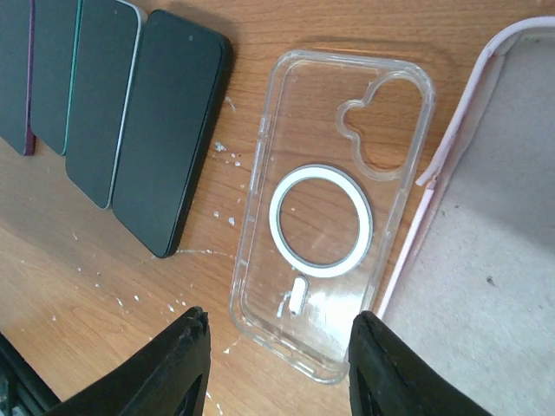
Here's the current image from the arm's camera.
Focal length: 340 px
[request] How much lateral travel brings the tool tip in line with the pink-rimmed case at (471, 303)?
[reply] Right by 7.2 centimeters
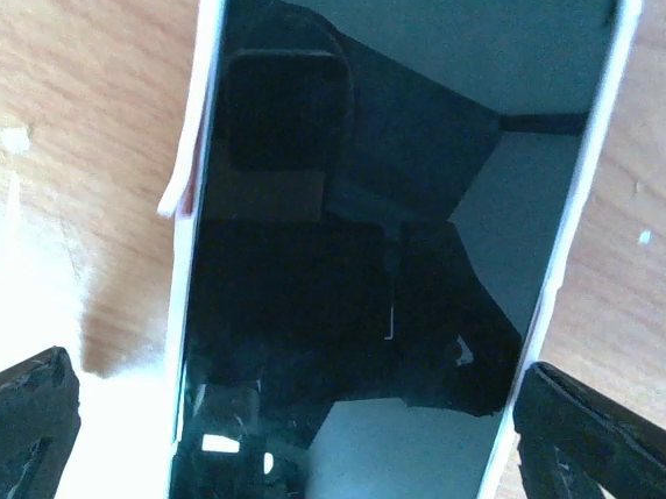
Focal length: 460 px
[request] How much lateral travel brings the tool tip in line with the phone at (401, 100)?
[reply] Right by 1.9 centimeters
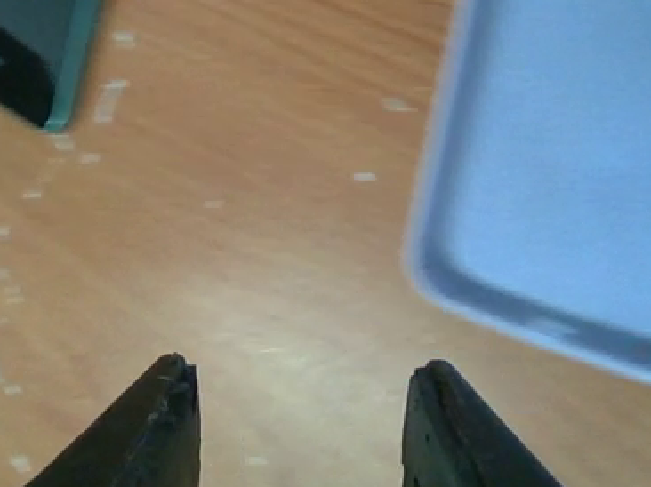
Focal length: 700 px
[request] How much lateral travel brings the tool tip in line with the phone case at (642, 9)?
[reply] Right by 7.9 centimeters
